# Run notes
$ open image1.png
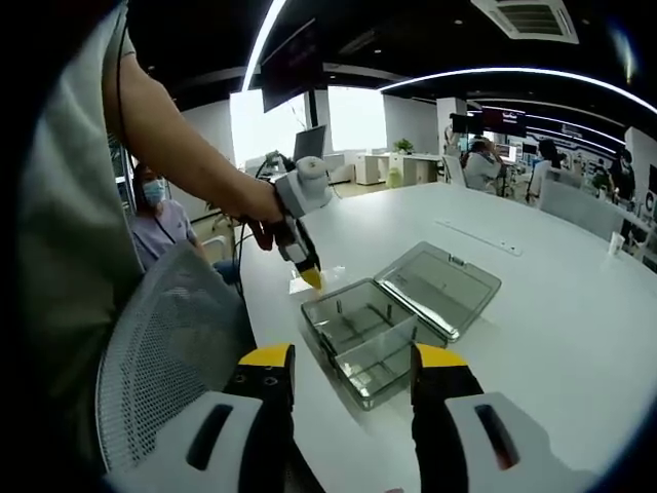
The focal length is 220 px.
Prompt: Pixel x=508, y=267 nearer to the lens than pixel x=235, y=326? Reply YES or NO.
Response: NO.

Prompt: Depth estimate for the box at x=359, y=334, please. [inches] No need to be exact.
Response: 11 inches.

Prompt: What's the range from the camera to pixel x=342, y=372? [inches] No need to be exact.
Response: 8 inches.

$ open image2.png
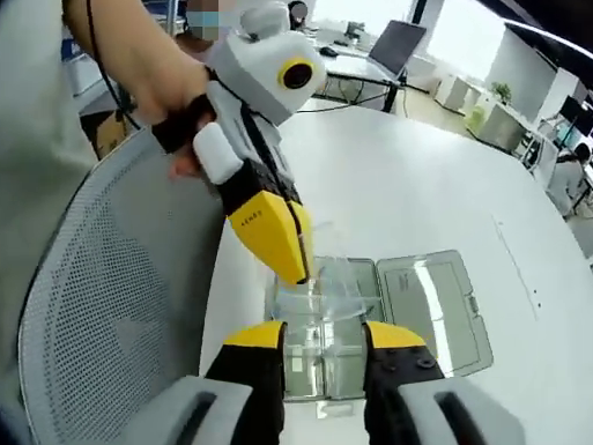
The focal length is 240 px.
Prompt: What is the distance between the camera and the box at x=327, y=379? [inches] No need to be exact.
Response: 9 inches.

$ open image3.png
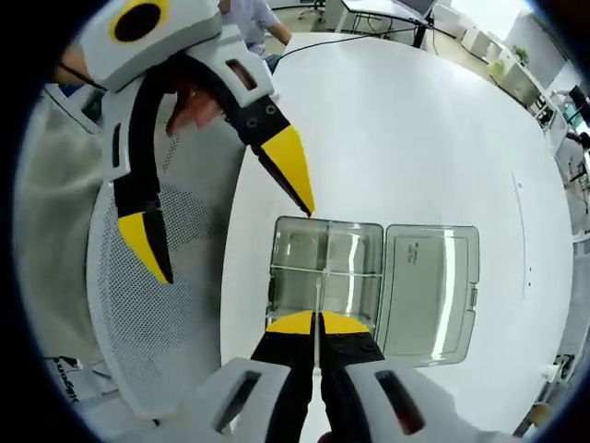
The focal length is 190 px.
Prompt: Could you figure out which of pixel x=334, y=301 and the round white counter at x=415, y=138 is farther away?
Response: The round white counter at x=415, y=138.

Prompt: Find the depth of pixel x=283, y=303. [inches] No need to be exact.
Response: 9 inches.

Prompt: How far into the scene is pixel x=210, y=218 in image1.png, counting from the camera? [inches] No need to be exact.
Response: 146 inches.

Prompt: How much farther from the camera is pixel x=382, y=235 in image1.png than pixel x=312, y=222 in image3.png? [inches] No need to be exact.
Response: 15 inches.

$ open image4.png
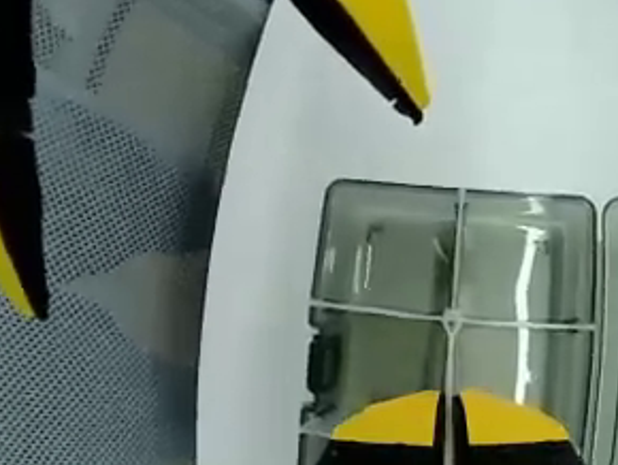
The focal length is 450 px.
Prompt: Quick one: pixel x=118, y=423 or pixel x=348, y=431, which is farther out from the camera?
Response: Pixel x=118, y=423.

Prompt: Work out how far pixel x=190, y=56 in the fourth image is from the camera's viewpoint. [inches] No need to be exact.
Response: 11 inches.

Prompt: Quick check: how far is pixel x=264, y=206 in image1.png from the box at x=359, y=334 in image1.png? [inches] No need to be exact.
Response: 9 inches.

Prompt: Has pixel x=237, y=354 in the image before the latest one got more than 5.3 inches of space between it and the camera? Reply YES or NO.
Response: YES.

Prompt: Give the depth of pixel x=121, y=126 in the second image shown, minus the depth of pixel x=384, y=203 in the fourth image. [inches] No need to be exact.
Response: 46 inches.

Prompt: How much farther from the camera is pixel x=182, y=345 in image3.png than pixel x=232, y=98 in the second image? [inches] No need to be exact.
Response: 2 inches.

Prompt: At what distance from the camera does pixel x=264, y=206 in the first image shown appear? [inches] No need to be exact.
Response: 11 inches.

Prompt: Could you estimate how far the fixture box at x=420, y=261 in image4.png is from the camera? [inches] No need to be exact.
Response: 9 inches.

